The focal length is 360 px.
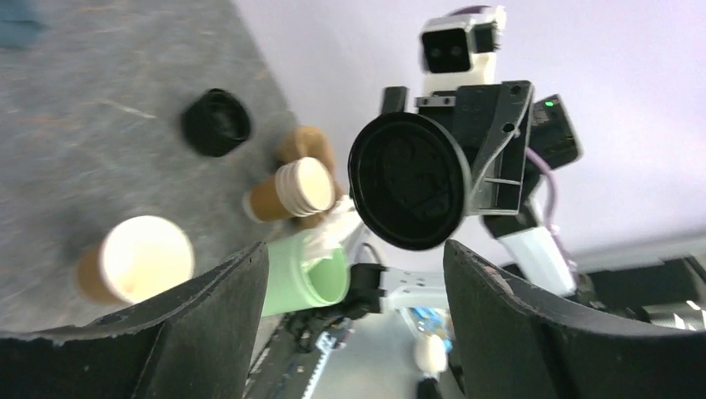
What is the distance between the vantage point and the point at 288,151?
66.8 centimetres

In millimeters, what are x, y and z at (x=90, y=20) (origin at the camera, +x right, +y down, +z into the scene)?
(-348, -234, 461)

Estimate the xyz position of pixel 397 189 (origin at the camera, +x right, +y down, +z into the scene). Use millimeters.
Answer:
(27, -8, 252)

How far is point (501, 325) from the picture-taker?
0.283ft

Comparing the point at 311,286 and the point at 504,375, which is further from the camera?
the point at 311,286

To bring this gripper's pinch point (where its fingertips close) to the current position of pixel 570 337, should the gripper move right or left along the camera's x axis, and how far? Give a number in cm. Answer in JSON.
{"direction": "right", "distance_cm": 3.7}

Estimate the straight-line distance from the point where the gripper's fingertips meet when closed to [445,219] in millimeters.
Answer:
102

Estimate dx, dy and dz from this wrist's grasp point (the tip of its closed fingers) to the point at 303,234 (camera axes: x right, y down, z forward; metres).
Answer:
(-0.070, 0.026, 0.321)

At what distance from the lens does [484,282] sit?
98 mm

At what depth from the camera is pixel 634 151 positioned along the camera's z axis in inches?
27.69

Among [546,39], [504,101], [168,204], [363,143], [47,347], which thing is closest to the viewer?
[47,347]

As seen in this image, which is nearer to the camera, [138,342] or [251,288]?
[138,342]

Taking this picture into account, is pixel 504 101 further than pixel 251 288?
Yes

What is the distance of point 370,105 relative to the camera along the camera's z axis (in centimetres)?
80.3

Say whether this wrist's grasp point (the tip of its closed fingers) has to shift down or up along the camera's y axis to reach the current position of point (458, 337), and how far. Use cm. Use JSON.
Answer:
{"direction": "down", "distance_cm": 2.9}

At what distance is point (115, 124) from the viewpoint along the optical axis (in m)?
0.451

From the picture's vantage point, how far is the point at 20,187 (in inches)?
13.84

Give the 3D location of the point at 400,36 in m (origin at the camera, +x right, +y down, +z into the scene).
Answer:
(0.084, -0.329, 0.720)

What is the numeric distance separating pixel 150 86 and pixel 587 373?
0.598m

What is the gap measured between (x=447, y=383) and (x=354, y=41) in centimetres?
96.8

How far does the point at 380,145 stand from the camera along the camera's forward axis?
0.792 feet

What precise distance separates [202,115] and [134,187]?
13.5cm

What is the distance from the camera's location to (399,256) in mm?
978

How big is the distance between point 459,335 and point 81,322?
0.404 metres

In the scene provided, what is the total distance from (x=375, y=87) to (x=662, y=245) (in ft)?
2.322

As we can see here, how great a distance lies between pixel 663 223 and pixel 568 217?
0.181 meters

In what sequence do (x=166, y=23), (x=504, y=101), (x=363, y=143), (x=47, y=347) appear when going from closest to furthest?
(x=47, y=347) < (x=363, y=143) < (x=504, y=101) < (x=166, y=23)
